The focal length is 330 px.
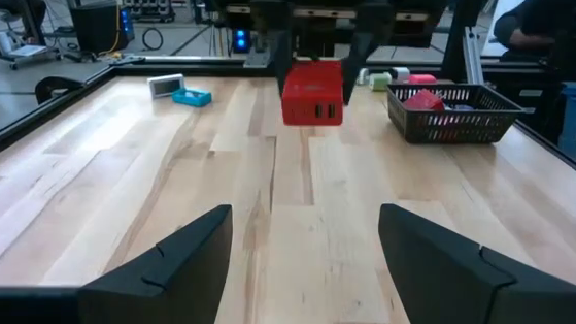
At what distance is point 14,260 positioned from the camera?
25.4 cm

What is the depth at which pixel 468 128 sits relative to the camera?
445 mm

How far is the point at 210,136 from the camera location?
0.45 meters

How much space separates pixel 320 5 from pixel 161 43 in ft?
11.21

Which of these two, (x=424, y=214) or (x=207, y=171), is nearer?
(x=424, y=214)

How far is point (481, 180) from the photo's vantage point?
0.38 metres

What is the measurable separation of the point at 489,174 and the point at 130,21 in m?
3.82

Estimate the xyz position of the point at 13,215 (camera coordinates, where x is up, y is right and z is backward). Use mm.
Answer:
(-49, -255, -300)

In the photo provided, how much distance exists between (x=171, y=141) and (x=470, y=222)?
0.36 metres

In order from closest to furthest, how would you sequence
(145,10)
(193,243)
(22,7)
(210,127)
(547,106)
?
(193,243) → (210,127) → (547,106) → (22,7) → (145,10)

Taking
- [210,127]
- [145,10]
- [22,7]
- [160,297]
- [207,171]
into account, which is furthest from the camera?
[145,10]

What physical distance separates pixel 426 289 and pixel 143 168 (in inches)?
14.07

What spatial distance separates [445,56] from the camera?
2.303ft

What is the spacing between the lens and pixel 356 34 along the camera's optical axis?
0.868 feet

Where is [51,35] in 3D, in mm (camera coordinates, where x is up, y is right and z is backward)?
(1305, -2452, -3321)

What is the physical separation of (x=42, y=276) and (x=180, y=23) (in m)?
4.27

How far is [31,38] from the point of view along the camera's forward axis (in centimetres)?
328.9

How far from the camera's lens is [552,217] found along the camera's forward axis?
32.5 cm

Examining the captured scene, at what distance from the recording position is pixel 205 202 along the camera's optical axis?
32.5 cm

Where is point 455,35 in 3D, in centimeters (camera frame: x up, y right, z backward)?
(25.4, 33.7, -67.3)

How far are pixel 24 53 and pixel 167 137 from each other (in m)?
3.77

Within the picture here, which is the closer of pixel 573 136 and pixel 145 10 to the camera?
pixel 573 136

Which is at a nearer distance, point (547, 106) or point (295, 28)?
point (295, 28)
